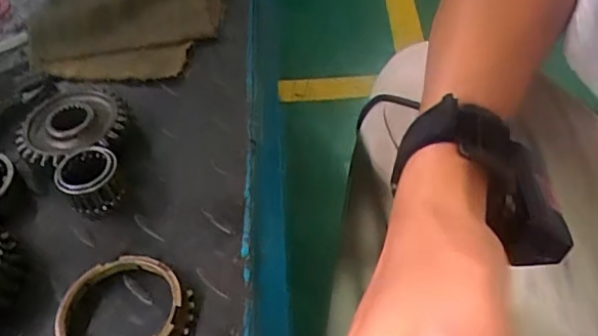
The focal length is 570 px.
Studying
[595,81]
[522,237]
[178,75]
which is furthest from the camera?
[178,75]

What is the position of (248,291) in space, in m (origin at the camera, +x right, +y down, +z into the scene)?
(-0.026, 0.062, 0.288)

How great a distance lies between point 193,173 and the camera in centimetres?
34.3

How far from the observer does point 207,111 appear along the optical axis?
38.3 centimetres

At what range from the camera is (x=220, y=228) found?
31.3 cm

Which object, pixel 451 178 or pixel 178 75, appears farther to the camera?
pixel 178 75

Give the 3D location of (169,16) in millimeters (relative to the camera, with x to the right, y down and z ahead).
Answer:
(-104, -122, 461)

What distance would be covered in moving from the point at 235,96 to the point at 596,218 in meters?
0.245

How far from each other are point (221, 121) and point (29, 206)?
125 millimetres

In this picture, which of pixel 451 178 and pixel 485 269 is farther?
pixel 451 178

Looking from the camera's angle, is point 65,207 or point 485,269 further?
point 65,207

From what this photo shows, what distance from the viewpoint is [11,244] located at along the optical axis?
30.0cm

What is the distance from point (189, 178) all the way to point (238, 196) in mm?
34

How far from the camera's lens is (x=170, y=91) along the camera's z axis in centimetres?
39.6

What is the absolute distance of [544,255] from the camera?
0.294 metres

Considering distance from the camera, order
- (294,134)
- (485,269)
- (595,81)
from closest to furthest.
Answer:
(485,269)
(595,81)
(294,134)

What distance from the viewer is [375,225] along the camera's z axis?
0.459m

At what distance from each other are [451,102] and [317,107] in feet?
3.446

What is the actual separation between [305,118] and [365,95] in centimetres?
15.5

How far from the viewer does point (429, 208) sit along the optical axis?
25.2 centimetres

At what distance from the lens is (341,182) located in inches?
54.61

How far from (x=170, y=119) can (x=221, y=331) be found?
0.159 meters

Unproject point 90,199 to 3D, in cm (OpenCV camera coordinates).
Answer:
(-11.6, 1.7, 31.7)
